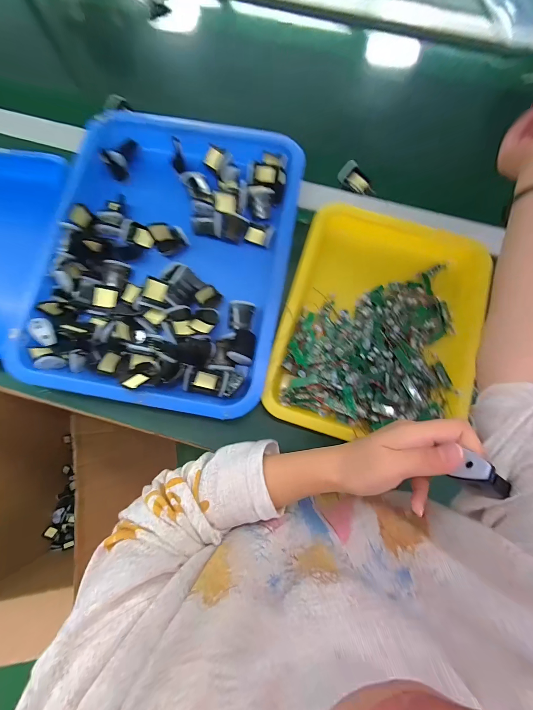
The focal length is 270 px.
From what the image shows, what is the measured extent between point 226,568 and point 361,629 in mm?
110

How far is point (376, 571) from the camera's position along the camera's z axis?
223 millimetres

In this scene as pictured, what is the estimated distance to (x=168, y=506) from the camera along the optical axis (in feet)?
0.81

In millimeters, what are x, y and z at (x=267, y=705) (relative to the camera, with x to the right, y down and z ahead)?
(1, 184, 143)

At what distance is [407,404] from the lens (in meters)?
0.37

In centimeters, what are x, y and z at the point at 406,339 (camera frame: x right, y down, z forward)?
(19.3, -2.2, 37.5)

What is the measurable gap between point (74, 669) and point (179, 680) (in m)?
0.07

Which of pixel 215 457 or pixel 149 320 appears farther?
pixel 149 320

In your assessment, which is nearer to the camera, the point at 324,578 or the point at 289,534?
the point at 324,578

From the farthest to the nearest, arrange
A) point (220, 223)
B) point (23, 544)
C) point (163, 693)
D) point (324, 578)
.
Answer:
point (23, 544)
point (220, 223)
point (324, 578)
point (163, 693)

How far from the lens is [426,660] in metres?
0.15

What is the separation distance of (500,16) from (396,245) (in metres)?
0.62

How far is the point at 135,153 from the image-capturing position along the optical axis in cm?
45.2

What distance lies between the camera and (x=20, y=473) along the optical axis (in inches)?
31.34

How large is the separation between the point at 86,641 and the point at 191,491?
0.360 feet

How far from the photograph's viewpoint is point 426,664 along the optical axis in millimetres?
154

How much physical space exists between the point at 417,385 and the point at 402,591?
9.33 inches

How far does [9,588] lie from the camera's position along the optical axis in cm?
69.3

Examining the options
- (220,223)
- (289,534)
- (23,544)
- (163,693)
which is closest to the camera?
(163,693)

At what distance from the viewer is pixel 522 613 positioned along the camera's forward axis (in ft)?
0.49

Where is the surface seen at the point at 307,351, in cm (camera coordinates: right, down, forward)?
(5.8, -0.5, 38.5)

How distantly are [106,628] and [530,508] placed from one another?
0.29 m

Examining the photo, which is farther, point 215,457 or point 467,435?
point 215,457
